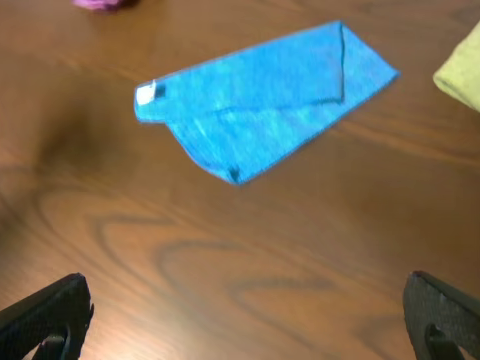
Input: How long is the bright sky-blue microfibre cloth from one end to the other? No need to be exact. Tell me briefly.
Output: Looks like 31 cm.
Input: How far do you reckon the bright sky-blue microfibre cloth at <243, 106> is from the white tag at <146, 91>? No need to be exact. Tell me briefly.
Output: About 14 cm.
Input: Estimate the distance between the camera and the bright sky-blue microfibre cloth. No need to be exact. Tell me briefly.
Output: Roughly 45 cm from the viewpoint.
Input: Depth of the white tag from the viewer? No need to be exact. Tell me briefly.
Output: Looks like 47 cm.
